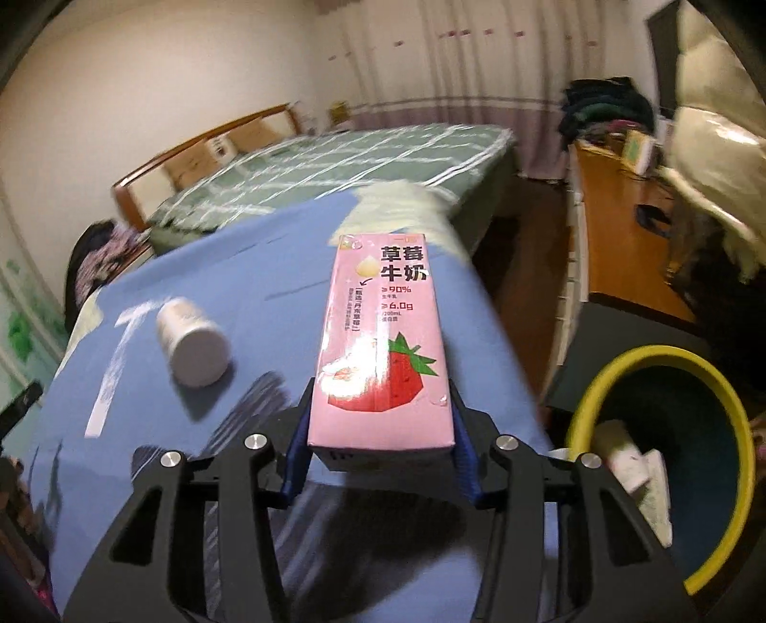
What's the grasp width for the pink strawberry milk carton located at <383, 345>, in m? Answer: around 0.045m
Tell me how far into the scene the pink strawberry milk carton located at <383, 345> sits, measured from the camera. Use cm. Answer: around 10.7cm
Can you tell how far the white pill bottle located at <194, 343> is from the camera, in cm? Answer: around 16.8cm
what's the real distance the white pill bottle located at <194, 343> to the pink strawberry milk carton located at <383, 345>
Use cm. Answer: around 13.9cm
